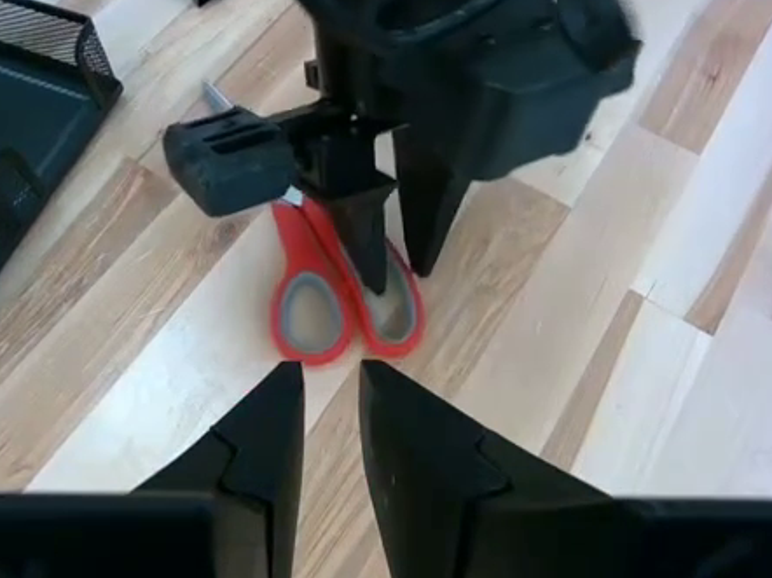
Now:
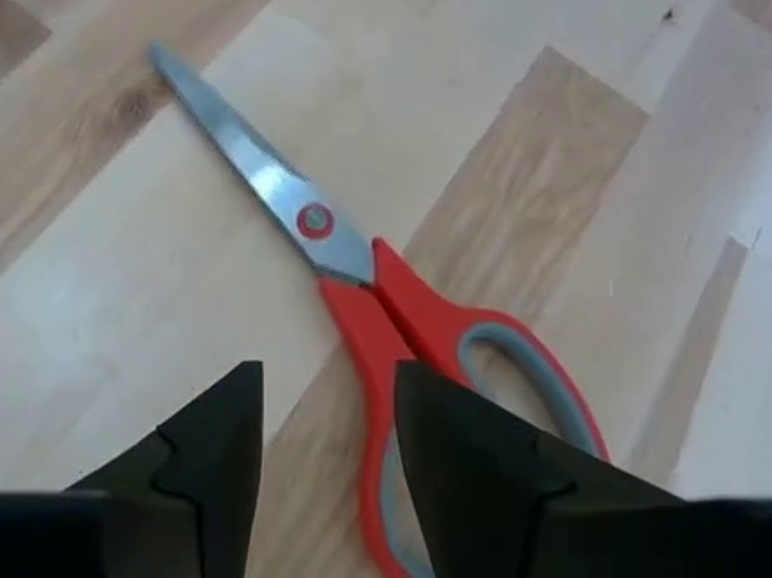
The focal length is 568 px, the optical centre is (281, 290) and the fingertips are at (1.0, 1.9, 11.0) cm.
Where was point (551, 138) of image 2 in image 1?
[496, 231]
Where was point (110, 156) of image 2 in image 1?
[215, 262]
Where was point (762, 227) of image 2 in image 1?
[656, 281]
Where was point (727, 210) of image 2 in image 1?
[629, 270]
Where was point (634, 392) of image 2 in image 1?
[553, 396]
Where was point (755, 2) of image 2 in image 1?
[658, 120]
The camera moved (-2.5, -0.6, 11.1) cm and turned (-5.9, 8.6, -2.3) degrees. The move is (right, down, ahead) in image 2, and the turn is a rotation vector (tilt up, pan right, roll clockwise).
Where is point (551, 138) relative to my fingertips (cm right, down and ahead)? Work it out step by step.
Same point in image 1: (496, 231)
Lens distortion: small
With the camera's turn undone = (496, 231) rotated by (5.9, -8.6, 2.3) degrees = (409, 182)
Disparity in x = 409 - 551 = -142 px
Pixels from centre = 409 - 281 = 128 px
Depth = (focal length · move right - pixels from centre · move ahead) / disparity = (568 · (-2.5) - 128 · 11.1) / (-142) = (-1420 - 1420.8) / (-142) = -2840.8 / (-142) = 20.0 cm
Right of the camera = (x - centre x) · depth / focal length = (551 - 281) · 20.0 / 568 = 9.5 cm
Down from the camera = (y - centre y) · depth / focal length = (138 - 290) · 20.0 / 568 = -5.4 cm
From the fingertips = (right, down, depth) - fingertips = (9.5, -5.4, 20.0) - (1.0, 1.9, 11.0) = (8.5, -7.3, 9.0) cm
If I closed now, would that point be between the fingertips? no
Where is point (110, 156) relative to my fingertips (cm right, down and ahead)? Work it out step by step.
Same point in image 1: (215, 262)
Lens distortion: small
With the camera's turn undone = (215, 262) rotated by (5.9, -8.6, 2.3) degrees = (128, 197)
Disparity in y = 197 - 156 = 41 px
Pixels from centre = 197 - 290 = -93 px
Depth = (focal length · move down - pixels from centre · move ahead) / disparity = (568 · (-0.6) - (-93) · 11.1) / 41 = (-340.8 - (-1032.3)) / 41 = 691.5 / 41 = 16.9 cm
Right of the camera = (x - centre x) · depth / focal length = (110 - 281) · 16.9 / 568 = -5.1 cm
Down from the camera = (y - centre y) · depth / focal length = (156 - 290) · 16.9 / 568 = -4.0 cm
From the fingertips = (right, down, depth) - fingertips = (-5.1, -4.0, 16.9) - (1.0, 1.9, 11.0) = (-6.1, -5.9, 5.9) cm
If I closed now, would that point be between the fingertips? no
